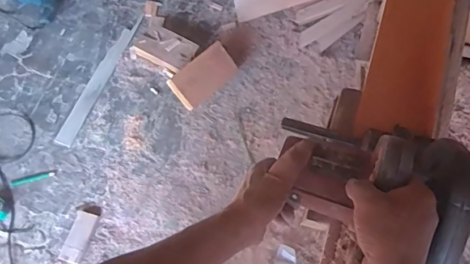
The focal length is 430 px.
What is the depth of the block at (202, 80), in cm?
146.4
